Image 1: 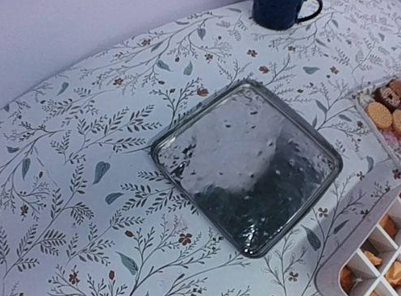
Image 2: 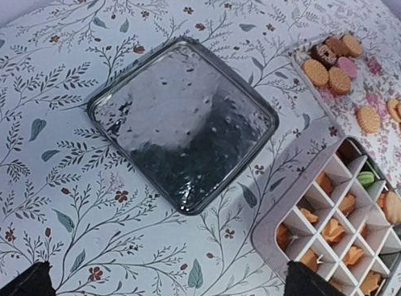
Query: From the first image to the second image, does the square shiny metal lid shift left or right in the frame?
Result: left
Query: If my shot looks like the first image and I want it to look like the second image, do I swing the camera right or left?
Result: right
